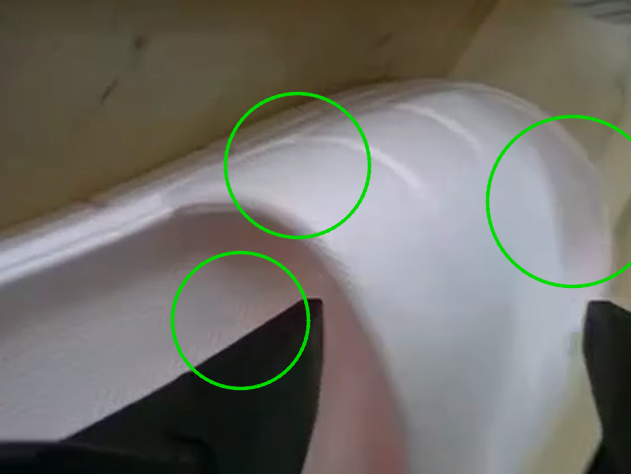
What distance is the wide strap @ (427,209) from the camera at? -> 12.0 cm
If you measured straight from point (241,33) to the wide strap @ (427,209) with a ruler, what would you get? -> 5.5 cm
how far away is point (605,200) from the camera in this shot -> 23.0 cm
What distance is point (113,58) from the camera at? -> 11.6 cm
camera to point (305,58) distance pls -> 13.7 cm
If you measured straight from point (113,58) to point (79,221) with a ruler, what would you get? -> 3.1 cm
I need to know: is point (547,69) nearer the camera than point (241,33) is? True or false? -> false
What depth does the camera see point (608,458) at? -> 28.8 cm
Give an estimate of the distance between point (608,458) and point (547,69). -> 21.7 cm
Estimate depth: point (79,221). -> 11.2 cm
